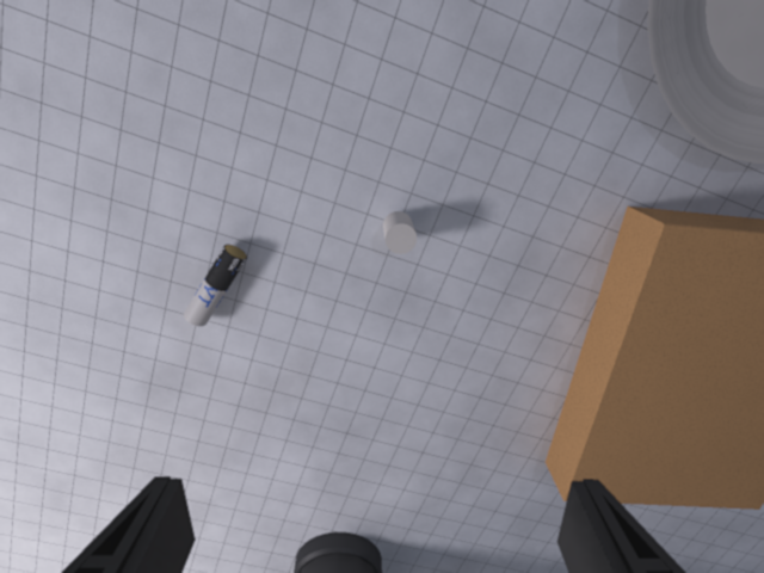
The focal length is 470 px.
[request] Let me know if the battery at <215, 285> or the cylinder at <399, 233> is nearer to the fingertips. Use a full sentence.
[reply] From the fingertips, the nearer of the battery at <215, 285> and the cylinder at <399, 233> is the cylinder.
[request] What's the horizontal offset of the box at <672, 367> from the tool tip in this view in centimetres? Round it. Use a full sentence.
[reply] Centering the tool tip on the box at <672, 367> calls for a sideways translation of 22 centimetres right.
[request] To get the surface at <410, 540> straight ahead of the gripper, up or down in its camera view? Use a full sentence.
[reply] In this camera frame, the fingers aim at the surface at <410, 540> once they move down.
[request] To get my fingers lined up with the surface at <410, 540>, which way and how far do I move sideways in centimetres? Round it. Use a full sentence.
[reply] To line the gripper up with the surface at <410, 540>, it needs to move 3 centimetres right.
